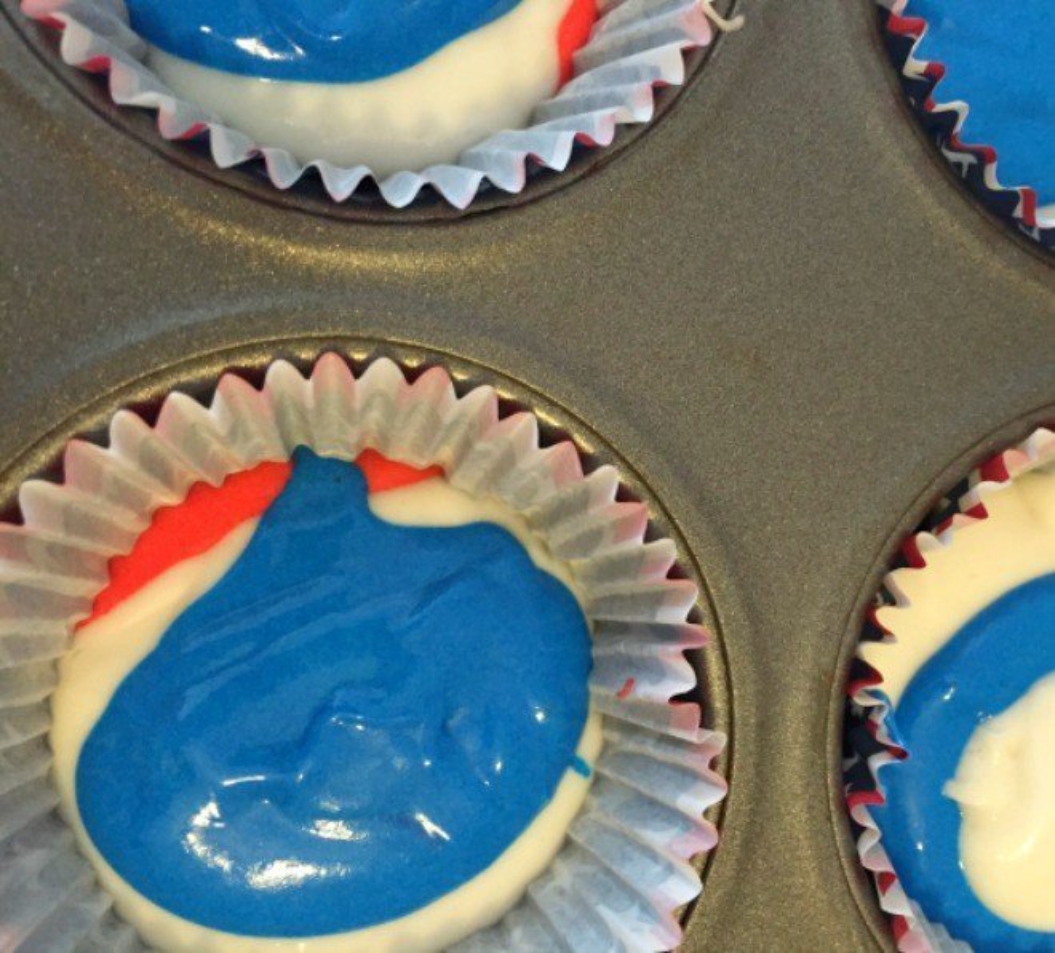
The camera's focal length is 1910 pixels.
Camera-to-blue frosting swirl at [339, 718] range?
about 0.176 m
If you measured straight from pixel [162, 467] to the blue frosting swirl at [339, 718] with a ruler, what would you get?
about 0.028 m
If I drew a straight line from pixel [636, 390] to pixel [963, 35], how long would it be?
about 0.053 m
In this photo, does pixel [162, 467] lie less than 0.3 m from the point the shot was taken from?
yes
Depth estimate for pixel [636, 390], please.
about 0.173 m
